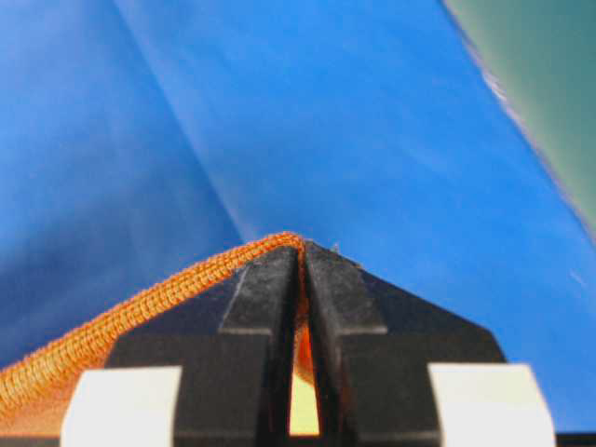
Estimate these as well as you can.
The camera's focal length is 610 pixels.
1. distance camera point (561, 154)
332 mm
2. What's the z-distance of point (441, 264) from the camera?
308 mm
3. i need the depth for point (112, 197)
298 mm
4. How far back from the lens is point (266, 211)?
305 mm
